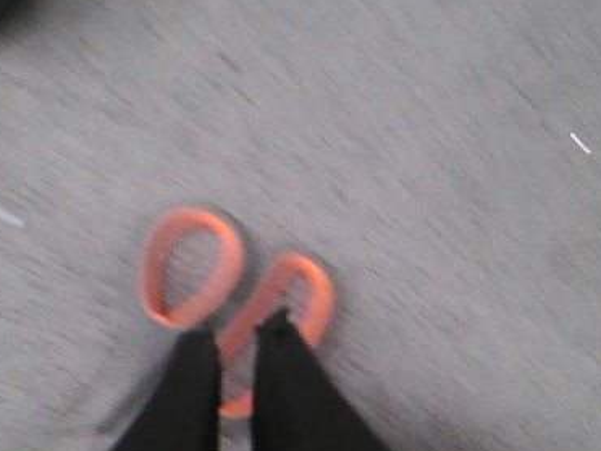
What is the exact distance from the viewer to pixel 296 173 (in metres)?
0.315

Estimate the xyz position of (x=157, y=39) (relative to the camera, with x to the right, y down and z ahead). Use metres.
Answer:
(-0.058, -0.076, 0.315)

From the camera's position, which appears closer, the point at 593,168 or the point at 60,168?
the point at 60,168

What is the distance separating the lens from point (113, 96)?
30.3 cm

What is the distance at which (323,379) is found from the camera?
98 millimetres

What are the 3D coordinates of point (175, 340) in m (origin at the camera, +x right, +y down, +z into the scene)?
(-0.044, 0.040, 0.276)

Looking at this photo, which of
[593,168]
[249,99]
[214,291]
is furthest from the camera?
[593,168]

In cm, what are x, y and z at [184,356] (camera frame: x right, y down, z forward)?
(-1.5, 1.7, 10.3)

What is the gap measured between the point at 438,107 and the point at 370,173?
0.046m

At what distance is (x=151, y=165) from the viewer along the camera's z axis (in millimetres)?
299

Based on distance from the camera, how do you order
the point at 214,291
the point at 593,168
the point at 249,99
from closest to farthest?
the point at 214,291 → the point at 249,99 → the point at 593,168

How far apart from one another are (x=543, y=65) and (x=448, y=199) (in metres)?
0.086

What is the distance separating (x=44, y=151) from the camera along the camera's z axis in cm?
28.8

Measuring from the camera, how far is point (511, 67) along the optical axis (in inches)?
14.17

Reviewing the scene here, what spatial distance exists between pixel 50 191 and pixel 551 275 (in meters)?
0.202

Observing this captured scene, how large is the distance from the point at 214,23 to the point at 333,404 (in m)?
0.259

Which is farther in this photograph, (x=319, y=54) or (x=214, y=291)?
(x=319, y=54)

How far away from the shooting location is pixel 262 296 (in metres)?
0.290

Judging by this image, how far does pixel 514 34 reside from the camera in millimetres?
366

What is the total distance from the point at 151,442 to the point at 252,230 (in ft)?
0.725

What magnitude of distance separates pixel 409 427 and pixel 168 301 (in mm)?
99

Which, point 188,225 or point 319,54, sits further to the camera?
point 319,54

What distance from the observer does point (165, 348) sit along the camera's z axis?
0.275 metres
